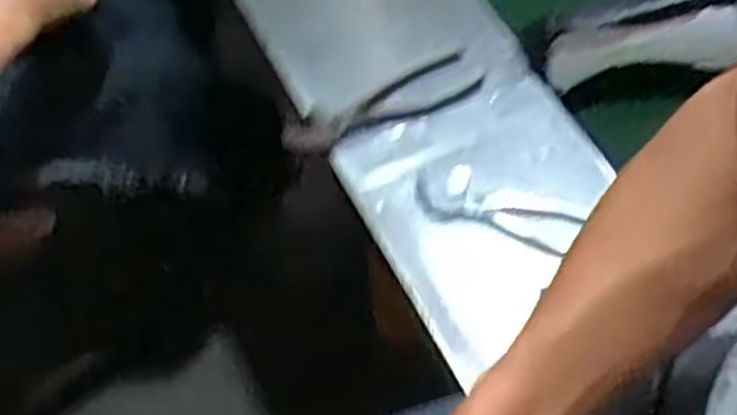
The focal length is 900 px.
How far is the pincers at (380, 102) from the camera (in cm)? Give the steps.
Edges: (295, 153), (481, 73)
Physical span ≈ 19.4 cm
Span in the image = √((481 − 295)² + (153 − 73)²) = 202 px
Depth = focal length × physical span ÷ span in the image = 900 × 19.4 ÷ 202 = 86.4 cm
